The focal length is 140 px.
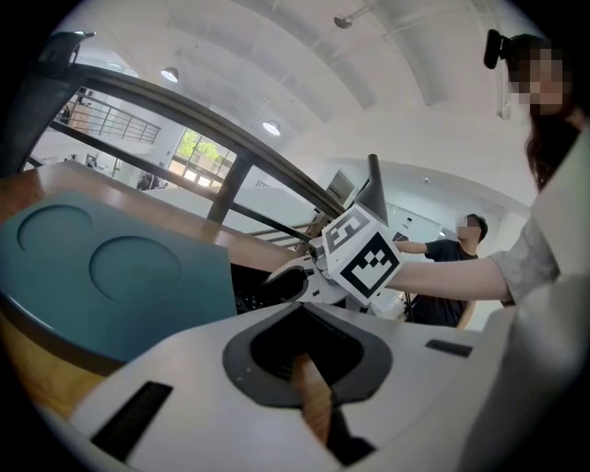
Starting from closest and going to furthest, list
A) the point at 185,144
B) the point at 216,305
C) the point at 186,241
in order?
the point at 216,305
the point at 186,241
the point at 185,144

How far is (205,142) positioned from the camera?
3.497 metres

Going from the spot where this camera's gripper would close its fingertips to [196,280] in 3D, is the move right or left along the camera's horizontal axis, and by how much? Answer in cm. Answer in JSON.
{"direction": "left", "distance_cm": 10.2}

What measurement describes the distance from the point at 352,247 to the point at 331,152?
3.283 meters

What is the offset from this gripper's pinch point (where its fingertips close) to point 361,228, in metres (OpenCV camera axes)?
(0.051, -0.061, 0.010)

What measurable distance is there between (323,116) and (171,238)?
4587 mm

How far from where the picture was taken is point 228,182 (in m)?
0.421

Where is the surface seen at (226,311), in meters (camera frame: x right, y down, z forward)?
(-0.060, 0.064, 0.103)

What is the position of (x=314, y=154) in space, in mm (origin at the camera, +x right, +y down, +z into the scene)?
(447, -2083, 3221)

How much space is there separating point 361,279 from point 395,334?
65 mm

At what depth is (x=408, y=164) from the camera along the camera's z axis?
142.2 centimetres

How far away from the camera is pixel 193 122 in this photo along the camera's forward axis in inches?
11.12

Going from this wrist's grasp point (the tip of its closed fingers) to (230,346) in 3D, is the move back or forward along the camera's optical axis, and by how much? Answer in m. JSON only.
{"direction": "back", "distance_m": 0.058}

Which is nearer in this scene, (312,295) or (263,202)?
(312,295)

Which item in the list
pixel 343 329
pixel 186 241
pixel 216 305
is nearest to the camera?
pixel 343 329

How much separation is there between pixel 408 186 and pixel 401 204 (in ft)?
1.787

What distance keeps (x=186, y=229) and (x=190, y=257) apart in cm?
19.6

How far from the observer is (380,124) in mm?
1898

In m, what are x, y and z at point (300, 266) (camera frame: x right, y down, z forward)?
(0.004, 0.045, 0.201)

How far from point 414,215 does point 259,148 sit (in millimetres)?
3668

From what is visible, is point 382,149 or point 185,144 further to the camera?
point 185,144

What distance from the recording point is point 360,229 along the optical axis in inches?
4.75

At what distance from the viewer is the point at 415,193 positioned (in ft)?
8.186

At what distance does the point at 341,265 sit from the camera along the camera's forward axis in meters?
0.112

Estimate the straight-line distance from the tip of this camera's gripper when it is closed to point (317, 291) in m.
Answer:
0.038

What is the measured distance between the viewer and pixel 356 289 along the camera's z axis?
0.393 ft

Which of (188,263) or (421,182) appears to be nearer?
(188,263)
